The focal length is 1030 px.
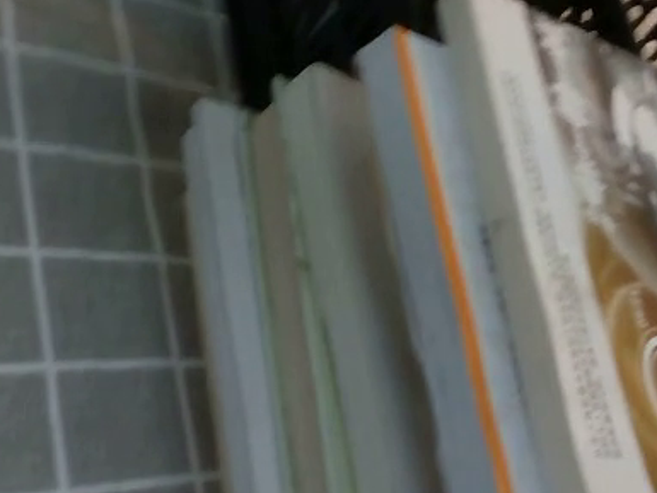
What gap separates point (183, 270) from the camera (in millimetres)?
390

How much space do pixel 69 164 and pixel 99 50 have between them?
0.06 m

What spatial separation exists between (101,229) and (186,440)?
83mm

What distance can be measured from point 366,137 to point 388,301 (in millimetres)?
63

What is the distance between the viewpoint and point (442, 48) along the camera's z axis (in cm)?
35.6

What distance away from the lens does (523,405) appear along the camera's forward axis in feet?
0.99

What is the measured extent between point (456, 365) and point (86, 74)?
20.1cm

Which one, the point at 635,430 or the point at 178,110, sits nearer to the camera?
the point at 635,430

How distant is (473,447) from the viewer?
0.29m

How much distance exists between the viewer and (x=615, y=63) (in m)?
0.41

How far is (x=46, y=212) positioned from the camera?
1.204ft

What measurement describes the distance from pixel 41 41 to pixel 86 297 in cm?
11.0

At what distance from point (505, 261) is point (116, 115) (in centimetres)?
17.5

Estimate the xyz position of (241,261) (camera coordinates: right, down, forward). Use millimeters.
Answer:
(-29, 5, 351)

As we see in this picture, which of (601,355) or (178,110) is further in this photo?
(178,110)

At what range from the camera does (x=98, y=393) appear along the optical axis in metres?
0.34

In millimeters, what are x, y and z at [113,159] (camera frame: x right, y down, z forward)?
(-82, -33, 395)

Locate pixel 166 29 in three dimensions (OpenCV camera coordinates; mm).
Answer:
(-70, -94, 449)

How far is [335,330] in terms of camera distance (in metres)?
0.32

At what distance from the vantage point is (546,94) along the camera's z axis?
0.36 metres
